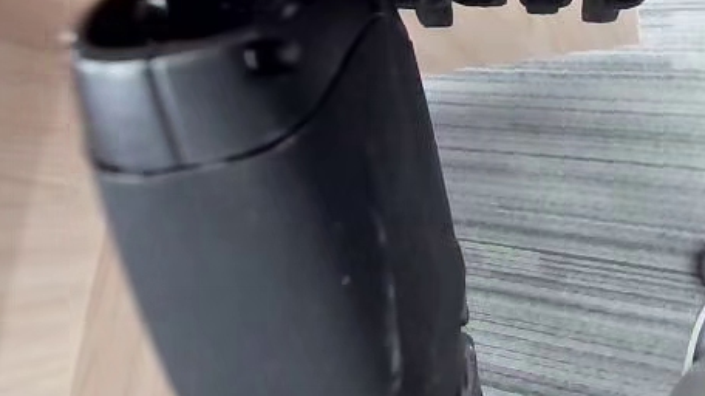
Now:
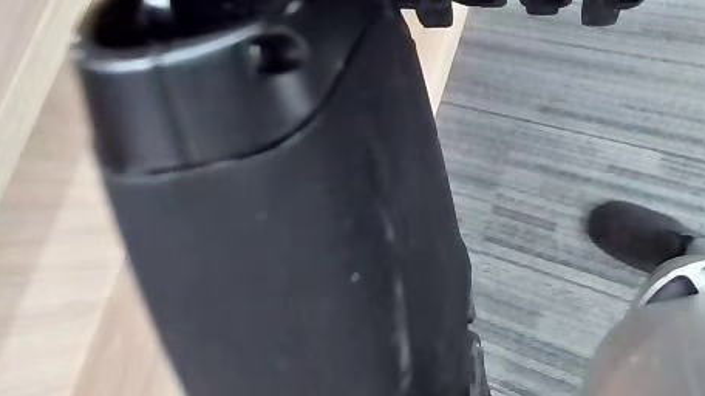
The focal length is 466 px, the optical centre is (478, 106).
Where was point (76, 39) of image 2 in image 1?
on the gripper
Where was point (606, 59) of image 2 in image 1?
[484, 156]
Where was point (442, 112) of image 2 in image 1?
hidden
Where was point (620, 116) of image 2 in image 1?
[502, 213]
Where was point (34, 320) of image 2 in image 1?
out of view
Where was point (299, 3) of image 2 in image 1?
on the gripper
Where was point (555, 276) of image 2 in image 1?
hidden
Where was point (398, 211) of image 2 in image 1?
on the gripper
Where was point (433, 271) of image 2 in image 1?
on the gripper
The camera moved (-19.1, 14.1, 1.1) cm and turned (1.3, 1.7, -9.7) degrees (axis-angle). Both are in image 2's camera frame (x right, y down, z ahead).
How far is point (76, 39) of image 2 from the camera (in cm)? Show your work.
Match in image 1: it moves with the camera, so can't triangulate
Depth by eye: about 4.8 cm
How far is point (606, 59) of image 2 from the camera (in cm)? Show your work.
Match in image 1: (484, 156)
Lens distortion: small
With the camera's turn undone = (484, 156) rotated by (-1.3, -1.7, 9.7) degrees = (461, 166)
Shift in x = 461 - 606 = -145 px
Pixels from centre = 461 - 478 = -17 px
Depth = (focal length * move right - pixels from centre * move ahead) / shift = (466 * (-19.1) - (-17) * 1.1) / (-145) = (-8900.6 - (-18.7)) / (-145) = -8881.9 / (-145) = 61.3 cm
